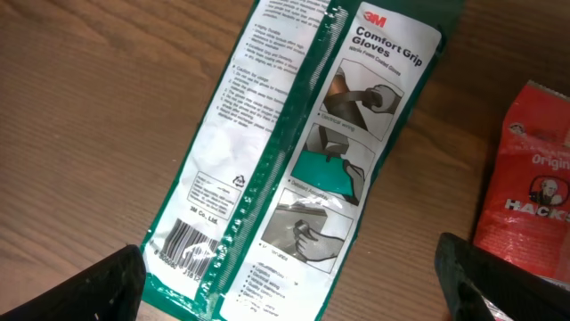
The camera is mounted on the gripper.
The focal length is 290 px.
remaining end effector advance to the red packet located at x=534, y=178, in cm? Roughly is fine. Digits only.
7
How far sideways must you move the gripper to be aligned with the red packet located at x=534, y=178, in cm? Roughly is fine.
right by 14
